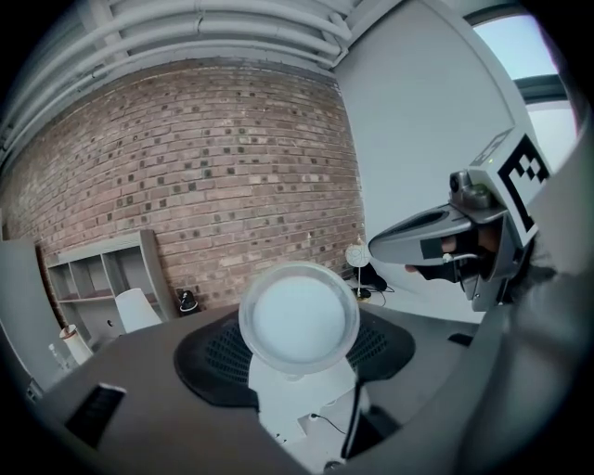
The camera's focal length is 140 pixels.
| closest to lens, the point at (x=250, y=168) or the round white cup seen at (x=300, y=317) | the round white cup seen at (x=300, y=317) |
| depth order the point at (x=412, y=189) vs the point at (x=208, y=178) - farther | the point at (x=412, y=189) |
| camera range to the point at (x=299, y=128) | 78.3 cm |
